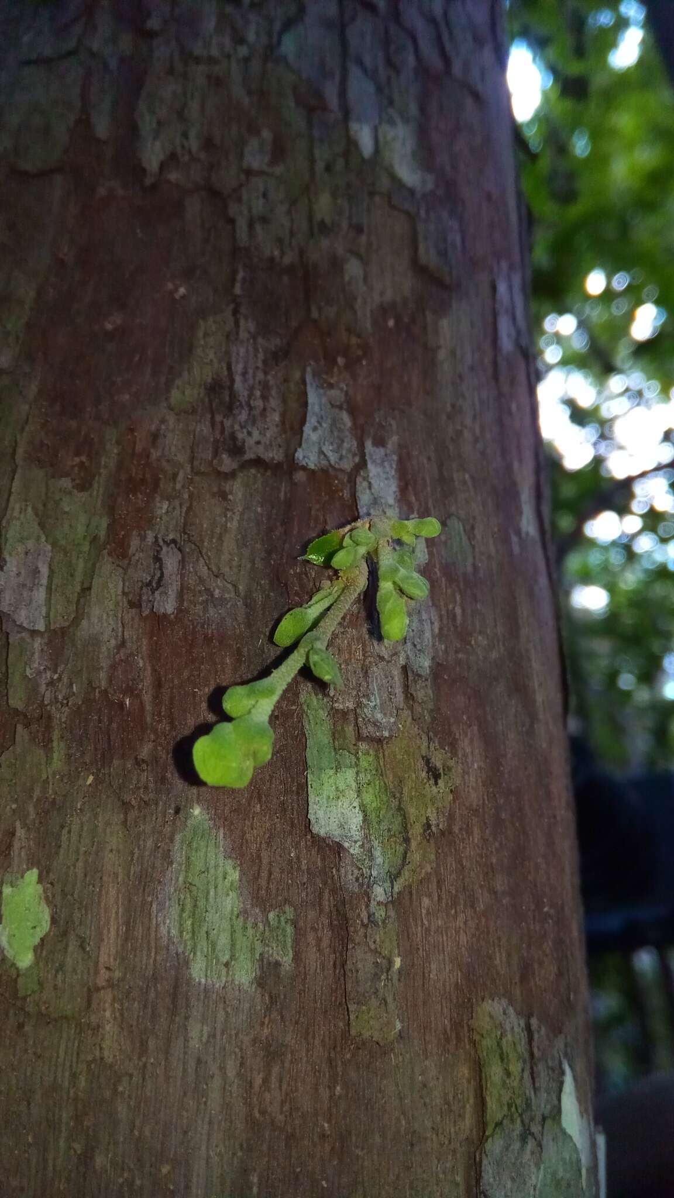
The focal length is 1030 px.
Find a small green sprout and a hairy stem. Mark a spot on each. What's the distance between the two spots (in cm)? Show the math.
Small green sprout: at (315, 635), depth: about 21.2 cm
Hairy stem: at (316, 637), depth: about 21.1 cm
Gap across the image: about 0.1 cm
Depth gap = 21.2 - 21.1 = 0.1 cm
Distance = sqrt(gap across the image^2 + depth gap^2) = sqrt(0.1^2 + 0.1^2) = 0.1 cm
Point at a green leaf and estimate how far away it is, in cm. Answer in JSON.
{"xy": [233, 751], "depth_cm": 18.8}
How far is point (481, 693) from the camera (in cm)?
25.2
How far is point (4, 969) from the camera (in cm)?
21.2
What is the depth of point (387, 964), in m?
0.218
